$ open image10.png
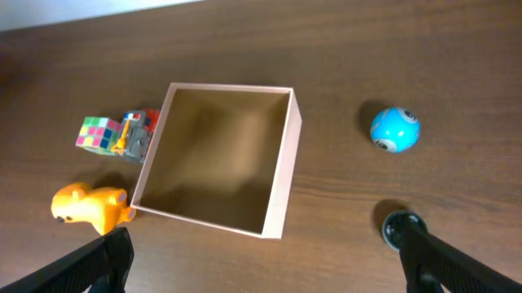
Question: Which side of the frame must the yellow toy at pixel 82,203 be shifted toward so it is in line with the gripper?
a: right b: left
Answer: a

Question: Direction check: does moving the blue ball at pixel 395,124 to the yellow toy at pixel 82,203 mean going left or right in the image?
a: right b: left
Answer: b

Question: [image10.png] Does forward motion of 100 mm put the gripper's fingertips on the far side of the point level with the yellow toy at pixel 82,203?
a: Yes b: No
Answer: b

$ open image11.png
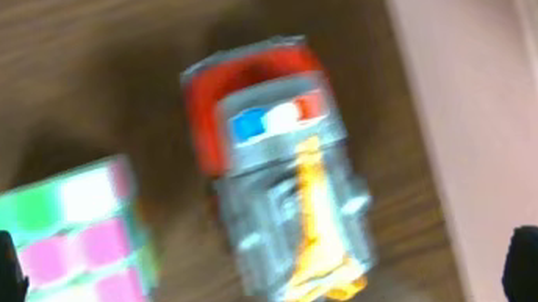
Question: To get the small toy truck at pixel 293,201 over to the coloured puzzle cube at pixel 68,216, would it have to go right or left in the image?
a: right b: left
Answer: b

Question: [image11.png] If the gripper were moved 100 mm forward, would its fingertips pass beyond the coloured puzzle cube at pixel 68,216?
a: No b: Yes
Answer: b

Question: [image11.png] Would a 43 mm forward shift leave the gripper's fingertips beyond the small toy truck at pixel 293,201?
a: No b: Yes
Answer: a

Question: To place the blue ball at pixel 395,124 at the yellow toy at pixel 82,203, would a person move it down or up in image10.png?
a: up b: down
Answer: b

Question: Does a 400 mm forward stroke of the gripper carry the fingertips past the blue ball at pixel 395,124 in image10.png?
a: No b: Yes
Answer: b

